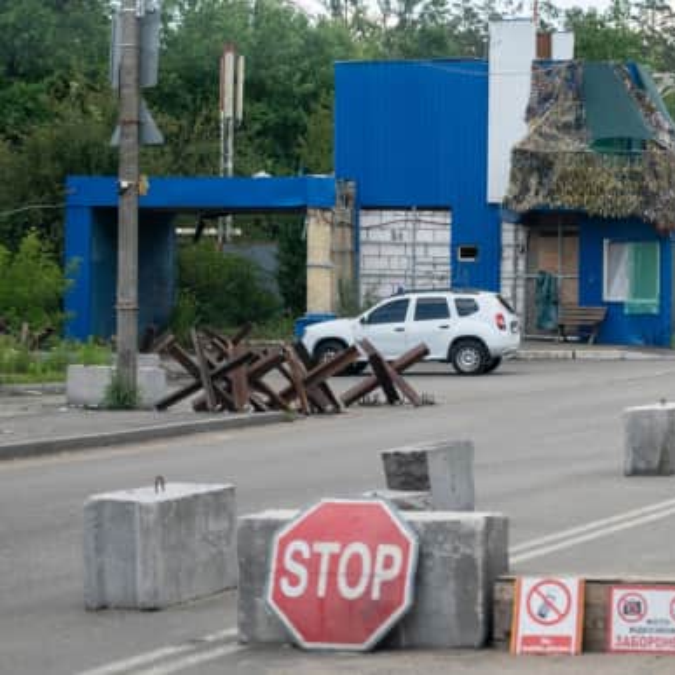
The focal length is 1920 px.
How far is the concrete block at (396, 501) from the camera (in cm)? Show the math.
Edges: (362, 496), (431, 499)
Real size ≈ 37.0 cm
Size in the image = √((431 − 362)² + (499 − 496)²) = 69 px
Depth = focal length × real size ÷ size in the image = 1920 × 37.0 ÷ 69 = 1029.6 cm
